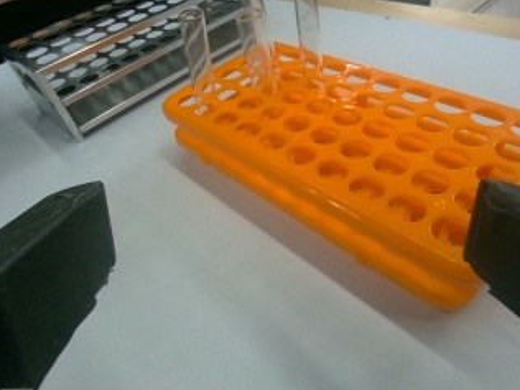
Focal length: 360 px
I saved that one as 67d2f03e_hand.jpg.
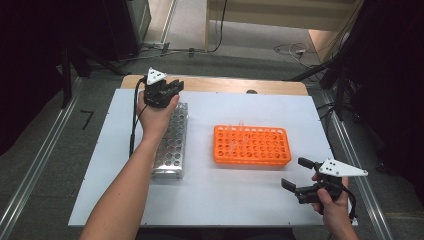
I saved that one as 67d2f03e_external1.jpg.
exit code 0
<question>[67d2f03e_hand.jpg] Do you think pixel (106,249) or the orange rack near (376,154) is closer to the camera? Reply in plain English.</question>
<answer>I'd say pixel (106,249).</answer>
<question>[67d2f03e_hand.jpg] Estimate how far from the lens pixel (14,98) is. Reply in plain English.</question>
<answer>0.430 meters or so.</answer>
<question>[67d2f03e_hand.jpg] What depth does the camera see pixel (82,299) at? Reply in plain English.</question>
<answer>About 0.073 meters from the camera.</answer>
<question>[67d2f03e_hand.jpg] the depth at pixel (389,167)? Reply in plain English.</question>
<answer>The depth is 0.197 meters.</answer>
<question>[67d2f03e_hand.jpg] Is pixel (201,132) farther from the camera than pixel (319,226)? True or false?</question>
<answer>true</answer>
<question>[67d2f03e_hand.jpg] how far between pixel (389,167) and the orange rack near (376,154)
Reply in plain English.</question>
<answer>Roughly 0.010 meters.</answer>
